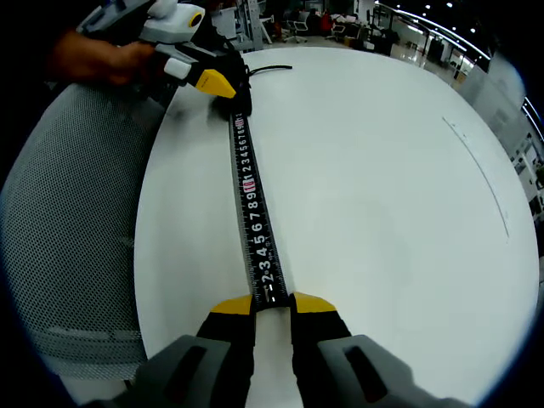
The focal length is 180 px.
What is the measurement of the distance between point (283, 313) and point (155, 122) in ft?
1.196

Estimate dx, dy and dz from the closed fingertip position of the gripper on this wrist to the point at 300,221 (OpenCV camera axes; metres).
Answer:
(0.018, -0.052, 0.027)

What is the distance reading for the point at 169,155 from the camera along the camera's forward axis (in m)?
0.207

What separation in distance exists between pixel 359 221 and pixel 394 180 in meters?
0.073

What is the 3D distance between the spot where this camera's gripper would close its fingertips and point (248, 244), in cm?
4.3

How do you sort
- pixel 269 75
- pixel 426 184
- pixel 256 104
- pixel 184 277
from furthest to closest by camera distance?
pixel 269 75 → pixel 256 104 → pixel 426 184 → pixel 184 277

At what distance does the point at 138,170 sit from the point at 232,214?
194 millimetres

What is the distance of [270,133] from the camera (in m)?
0.205

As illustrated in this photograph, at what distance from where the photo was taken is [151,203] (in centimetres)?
17.5

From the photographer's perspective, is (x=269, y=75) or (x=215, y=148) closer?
(x=215, y=148)

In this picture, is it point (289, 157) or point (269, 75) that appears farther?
point (269, 75)

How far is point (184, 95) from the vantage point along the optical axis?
29.5 cm

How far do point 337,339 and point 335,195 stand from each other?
12.7 cm

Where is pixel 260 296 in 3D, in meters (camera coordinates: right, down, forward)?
(-0.009, 0.057, 0.108)

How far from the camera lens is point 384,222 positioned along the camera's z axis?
0.145 metres

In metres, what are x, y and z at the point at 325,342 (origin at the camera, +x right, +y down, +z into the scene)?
(0.022, 0.055, 0.058)

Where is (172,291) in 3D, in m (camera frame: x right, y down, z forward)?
(-0.092, 0.074, 0.131)

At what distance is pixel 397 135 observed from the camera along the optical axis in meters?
0.197

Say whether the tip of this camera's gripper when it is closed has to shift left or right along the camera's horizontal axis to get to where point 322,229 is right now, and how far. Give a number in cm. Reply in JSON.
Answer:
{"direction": "right", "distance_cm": 3.7}

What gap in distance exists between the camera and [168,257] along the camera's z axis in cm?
14.6

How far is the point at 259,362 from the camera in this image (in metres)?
0.103

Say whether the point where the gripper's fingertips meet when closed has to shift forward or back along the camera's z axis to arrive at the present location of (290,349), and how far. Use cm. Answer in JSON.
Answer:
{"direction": "back", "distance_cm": 1.9}

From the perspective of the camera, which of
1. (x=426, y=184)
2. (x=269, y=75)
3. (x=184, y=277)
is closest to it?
(x=184, y=277)

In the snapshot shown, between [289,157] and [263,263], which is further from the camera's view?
[289,157]

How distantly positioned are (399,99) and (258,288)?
408 millimetres

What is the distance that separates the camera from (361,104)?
0.232 m

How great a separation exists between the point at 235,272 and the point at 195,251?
0.042 meters
